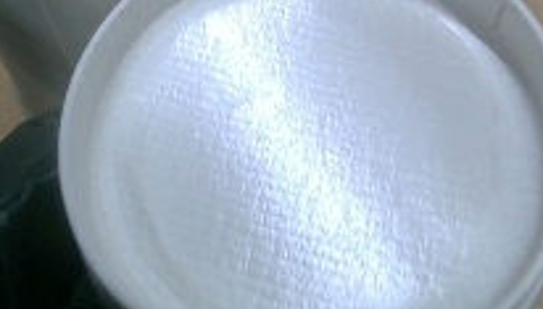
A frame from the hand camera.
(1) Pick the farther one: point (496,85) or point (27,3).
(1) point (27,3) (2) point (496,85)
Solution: 1
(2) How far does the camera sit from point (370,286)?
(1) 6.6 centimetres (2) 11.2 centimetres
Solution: 1
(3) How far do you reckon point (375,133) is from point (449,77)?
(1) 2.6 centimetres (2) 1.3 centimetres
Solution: 2
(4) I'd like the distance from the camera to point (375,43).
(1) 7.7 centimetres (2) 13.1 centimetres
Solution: 1
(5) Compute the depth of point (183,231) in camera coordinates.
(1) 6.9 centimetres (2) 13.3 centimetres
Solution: 1
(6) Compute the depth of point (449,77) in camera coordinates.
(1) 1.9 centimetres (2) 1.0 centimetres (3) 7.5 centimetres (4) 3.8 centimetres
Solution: 3
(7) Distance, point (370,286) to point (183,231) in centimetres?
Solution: 2.3 centimetres
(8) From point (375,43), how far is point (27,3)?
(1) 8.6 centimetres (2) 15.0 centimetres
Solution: 1
